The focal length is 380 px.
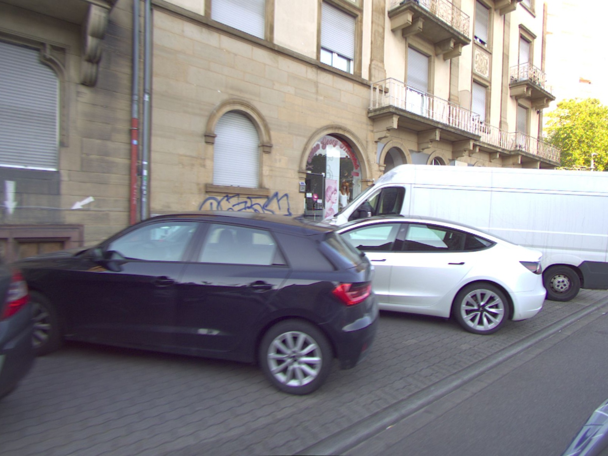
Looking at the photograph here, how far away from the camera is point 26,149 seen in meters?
6.85

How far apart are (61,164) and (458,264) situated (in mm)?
7039

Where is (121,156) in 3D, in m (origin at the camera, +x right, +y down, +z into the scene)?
(-3.71, -1.40, 7.67)

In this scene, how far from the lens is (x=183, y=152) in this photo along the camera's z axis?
27.9 ft

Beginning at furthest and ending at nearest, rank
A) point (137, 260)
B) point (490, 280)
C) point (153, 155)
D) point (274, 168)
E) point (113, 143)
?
point (274, 168)
point (153, 155)
point (113, 143)
point (490, 280)
point (137, 260)

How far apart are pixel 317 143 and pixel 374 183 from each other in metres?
4.19

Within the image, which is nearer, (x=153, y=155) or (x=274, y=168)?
(x=153, y=155)

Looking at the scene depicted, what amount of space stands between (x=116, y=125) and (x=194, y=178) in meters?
1.89

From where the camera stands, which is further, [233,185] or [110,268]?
[233,185]

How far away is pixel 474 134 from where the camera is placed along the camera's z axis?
15091mm

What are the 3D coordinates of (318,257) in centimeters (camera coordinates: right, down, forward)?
(12, 24, 323)

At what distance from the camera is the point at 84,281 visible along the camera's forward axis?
345 cm

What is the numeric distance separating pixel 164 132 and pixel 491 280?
691 centimetres

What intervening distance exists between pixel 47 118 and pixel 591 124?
69246mm

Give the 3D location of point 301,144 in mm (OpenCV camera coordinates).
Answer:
(-53, -2275, 10663)

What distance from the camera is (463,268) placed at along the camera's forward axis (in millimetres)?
4912

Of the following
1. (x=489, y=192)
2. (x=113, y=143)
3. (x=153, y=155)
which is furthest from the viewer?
(x=153, y=155)

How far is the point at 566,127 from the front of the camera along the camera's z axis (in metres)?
58.7

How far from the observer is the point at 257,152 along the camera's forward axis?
9949mm

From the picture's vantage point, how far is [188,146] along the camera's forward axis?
337 inches

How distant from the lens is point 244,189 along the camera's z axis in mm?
9442

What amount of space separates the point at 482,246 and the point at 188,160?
633 cm

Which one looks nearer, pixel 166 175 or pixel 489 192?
pixel 489 192
